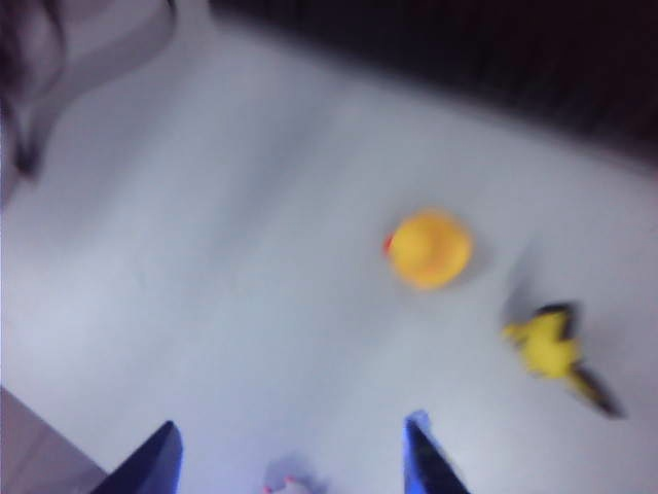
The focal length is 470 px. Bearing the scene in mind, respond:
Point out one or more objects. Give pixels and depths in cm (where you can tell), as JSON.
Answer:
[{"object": "yellow duck", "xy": [430, 248], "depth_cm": 27.7}, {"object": "blurred pale doll", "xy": [294, 481]}]

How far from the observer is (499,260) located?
12.18 inches

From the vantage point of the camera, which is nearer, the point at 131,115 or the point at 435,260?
the point at 435,260

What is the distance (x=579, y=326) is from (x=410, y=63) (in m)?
0.199

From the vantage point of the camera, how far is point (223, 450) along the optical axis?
315 mm

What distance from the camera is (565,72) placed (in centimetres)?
28.0

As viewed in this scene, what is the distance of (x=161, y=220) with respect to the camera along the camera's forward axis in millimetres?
338

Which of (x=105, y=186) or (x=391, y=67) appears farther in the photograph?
(x=105, y=186)

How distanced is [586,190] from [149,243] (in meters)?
0.301

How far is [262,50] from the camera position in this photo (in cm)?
34.1

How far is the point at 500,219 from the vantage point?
0.312 metres

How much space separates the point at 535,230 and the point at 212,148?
230mm

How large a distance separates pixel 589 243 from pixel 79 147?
1.198 feet

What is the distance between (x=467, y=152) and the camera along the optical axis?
0.318m

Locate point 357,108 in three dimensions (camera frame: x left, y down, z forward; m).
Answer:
(-0.016, -0.096, 0.329)

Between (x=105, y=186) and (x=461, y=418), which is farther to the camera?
(x=105, y=186)

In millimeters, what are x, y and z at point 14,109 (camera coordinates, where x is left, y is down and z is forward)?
(245, -104, 358)

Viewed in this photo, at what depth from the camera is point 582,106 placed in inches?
11.06
